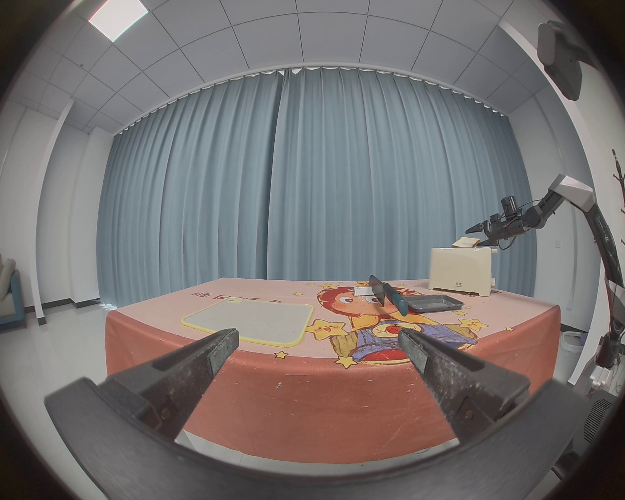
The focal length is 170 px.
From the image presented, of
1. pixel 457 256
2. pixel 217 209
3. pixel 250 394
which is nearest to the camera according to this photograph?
pixel 250 394

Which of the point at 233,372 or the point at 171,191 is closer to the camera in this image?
the point at 233,372

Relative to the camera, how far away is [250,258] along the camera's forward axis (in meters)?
1.285

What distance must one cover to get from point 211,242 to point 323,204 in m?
1.008

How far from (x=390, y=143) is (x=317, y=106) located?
753 mm

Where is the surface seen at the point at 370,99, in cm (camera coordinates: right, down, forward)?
(57.0, -146.3, 126.6)

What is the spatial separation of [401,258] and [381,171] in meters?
0.727

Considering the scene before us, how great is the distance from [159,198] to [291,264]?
1582 millimetres

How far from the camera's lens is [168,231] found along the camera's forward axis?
4.444 ft

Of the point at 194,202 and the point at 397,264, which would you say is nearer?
the point at 397,264

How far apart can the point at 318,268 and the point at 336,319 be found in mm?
935

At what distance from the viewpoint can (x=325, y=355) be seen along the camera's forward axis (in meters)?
0.218

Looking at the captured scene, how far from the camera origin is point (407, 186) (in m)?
1.251

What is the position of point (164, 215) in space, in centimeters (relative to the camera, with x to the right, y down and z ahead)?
(-148.5, -33.3, 135.8)

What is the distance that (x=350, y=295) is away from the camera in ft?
1.750

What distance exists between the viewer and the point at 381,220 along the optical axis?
4.119 ft

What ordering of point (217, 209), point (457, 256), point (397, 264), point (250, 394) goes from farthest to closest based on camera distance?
point (217, 209)
point (397, 264)
point (457, 256)
point (250, 394)

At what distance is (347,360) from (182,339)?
0.264m

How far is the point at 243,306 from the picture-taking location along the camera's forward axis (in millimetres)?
408

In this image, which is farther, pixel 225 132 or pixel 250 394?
pixel 225 132

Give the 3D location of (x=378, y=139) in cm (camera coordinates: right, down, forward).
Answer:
(57.4, -94.6, 125.9)

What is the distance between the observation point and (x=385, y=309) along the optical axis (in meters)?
0.396

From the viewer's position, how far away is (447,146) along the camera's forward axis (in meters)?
1.202
